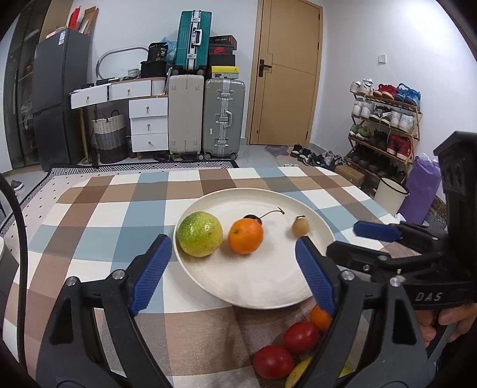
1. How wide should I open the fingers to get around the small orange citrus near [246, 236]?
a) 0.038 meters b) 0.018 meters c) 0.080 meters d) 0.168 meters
a)
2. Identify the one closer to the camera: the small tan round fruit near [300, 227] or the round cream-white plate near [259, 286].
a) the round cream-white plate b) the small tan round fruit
a)
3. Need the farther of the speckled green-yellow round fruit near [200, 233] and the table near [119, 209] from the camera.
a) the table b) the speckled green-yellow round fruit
a)
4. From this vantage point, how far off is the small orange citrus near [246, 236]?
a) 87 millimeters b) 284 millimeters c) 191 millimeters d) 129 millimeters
c)
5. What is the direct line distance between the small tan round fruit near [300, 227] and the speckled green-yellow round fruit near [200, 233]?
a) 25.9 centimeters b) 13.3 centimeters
b)
